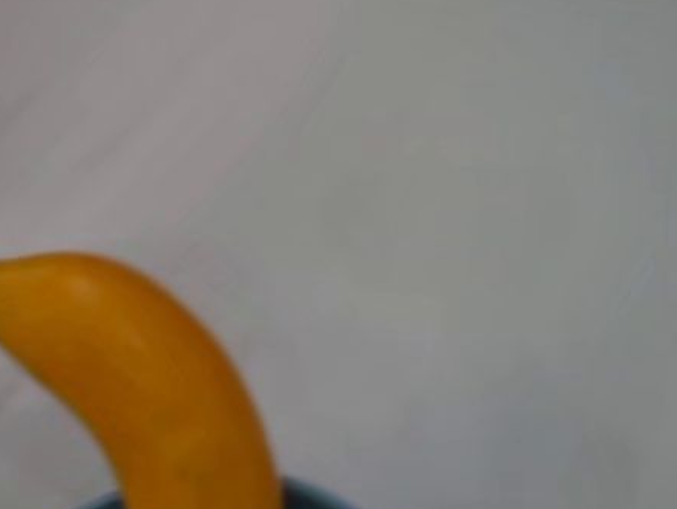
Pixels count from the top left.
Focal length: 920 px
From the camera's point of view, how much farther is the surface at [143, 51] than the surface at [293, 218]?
~64 mm

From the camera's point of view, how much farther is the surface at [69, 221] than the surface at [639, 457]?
~83 mm

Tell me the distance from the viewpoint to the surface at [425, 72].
~417 mm

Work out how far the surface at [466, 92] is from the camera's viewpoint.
~407 mm

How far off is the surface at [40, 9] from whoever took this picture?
~474 mm

